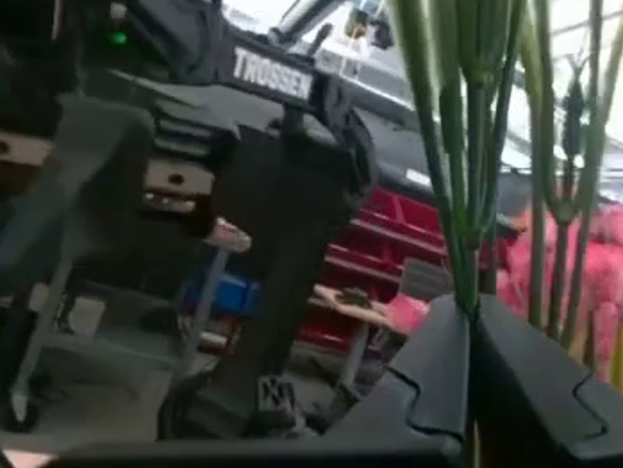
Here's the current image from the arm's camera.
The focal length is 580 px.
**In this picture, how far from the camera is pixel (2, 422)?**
Estimated at 2.42 metres.

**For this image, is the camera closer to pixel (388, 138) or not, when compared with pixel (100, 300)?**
No

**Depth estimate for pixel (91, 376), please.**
That's 3.01 metres.

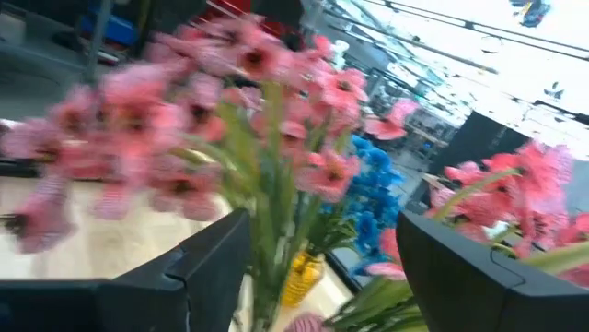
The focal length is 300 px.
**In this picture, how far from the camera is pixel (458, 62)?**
Estimated at 3.65 metres.

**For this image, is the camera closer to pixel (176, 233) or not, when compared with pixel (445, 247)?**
No

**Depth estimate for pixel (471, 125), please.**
That's 3.50 metres.

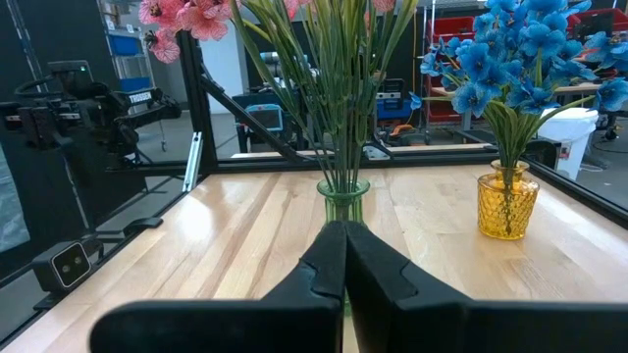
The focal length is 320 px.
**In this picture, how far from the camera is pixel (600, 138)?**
Estimated at 3.61 metres.

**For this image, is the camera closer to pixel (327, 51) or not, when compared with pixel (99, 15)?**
Yes

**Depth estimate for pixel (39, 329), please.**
That's 0.33 metres.

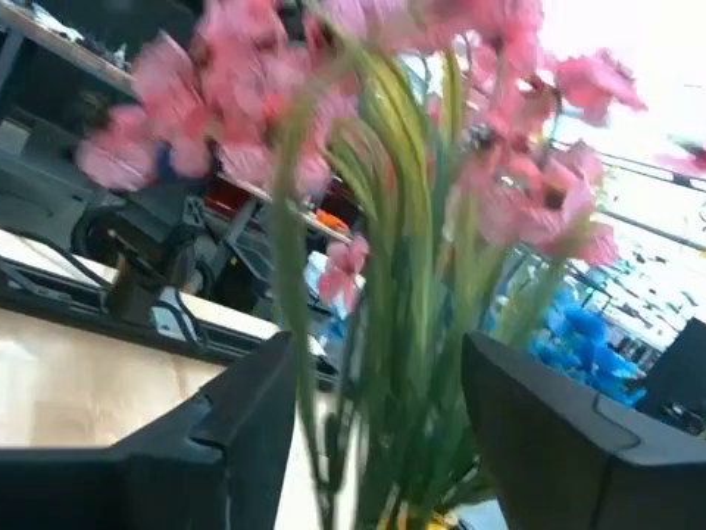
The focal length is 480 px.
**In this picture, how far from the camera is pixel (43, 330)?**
Estimated at 0.46 metres.

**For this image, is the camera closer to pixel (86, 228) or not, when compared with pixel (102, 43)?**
Yes

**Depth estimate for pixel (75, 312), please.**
That's 0.49 metres.

